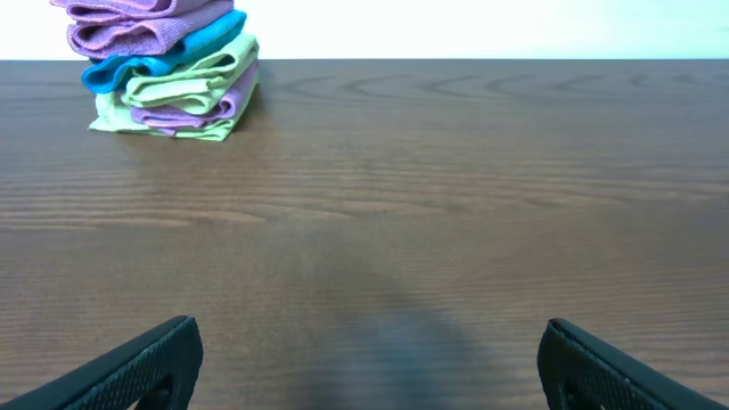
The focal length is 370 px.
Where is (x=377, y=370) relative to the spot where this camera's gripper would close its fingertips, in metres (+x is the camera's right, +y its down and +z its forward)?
(0.007, 0.069, 0.135)

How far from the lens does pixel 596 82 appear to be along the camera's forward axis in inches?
22.42

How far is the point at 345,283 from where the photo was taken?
0.277 metres

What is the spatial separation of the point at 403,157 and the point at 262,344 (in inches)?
9.35

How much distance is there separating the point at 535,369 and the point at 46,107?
22.83 inches

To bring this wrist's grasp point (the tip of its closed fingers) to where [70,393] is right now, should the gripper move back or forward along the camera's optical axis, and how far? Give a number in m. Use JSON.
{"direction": "back", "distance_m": 0.038}

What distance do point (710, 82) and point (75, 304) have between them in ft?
2.845

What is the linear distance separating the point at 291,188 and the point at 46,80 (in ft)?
1.357

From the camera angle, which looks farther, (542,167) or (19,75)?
(19,75)

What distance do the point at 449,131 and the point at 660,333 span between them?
0.278m

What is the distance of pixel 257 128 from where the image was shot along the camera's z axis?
0.426m

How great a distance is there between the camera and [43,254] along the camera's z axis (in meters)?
0.282

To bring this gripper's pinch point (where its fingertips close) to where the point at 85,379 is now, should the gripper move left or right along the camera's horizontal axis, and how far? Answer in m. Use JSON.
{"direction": "left", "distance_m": 0.046}

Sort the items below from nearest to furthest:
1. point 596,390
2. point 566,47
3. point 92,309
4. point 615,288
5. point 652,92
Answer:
point 596,390, point 92,309, point 615,288, point 652,92, point 566,47

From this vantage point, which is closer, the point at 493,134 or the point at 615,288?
the point at 615,288

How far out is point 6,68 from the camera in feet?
1.671

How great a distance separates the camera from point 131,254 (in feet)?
0.940

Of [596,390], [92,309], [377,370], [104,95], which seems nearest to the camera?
[596,390]

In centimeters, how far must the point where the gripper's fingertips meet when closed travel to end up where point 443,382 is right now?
15.9

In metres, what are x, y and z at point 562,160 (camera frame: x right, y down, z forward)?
(0.215, -0.051, 0.408)

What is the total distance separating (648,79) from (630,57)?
9.4 centimetres

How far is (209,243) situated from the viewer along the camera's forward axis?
0.980 ft

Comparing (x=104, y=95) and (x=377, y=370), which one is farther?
(x=104, y=95)

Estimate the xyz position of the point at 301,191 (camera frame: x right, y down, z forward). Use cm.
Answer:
(-6.3, -1.3, 34.9)

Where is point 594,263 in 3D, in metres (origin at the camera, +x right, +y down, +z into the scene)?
(0.185, 0.048, 0.302)

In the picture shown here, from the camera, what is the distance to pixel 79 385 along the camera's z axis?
0.059 m

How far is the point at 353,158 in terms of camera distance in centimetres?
39.1
